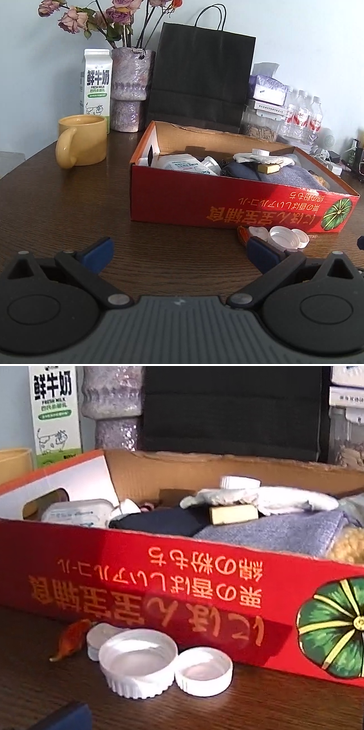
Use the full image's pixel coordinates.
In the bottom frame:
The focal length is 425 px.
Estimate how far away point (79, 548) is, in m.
0.221
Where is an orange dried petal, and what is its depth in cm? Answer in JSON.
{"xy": [71, 638], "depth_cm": 23.5}
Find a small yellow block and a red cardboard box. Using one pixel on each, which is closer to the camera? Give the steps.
Small yellow block: pixel (232, 514), depth: about 27.8 cm
Red cardboard box: pixel (206, 594), depth: about 21.2 cm
Comparison: 21.2 < 27.8
Closer: red cardboard box
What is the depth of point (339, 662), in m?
0.209
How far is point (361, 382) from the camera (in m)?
0.421
